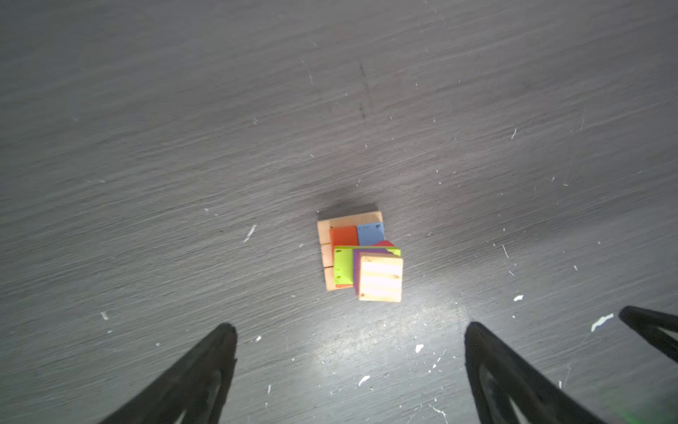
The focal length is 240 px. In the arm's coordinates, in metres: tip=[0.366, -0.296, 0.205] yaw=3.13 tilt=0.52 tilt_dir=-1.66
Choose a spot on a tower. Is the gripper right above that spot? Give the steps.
Tower: pixel (361, 257)
Spot straight below the gripper: (338, 272)
Error right in the image ≈ 0.015 m
Error up in the image ≈ 0.019 m
Image right, in the arm's axes = (cos(yaw), sin(yaw)) = (cos(3.13), sin(3.13)) = (-1.000, 0.012)
Image up, in the arm's axes = (-sin(yaw), cos(yaw)) = (-0.012, -1.000)
Move = error right × image right + error up × image up = 0.015 × (-1.000, 0.012) + 0.019 × (-0.012, -1.000) = (-0.015, -0.019) m
New position = tip + move = (0.366, -0.296) + (-0.015, -0.019) = (0.351, -0.315) m
Length of the move = √((-0.015)² + (-0.019)²) = 0.024 m
Lined up (within 0.02 m)? 0.024 ≥ 0.02, so no
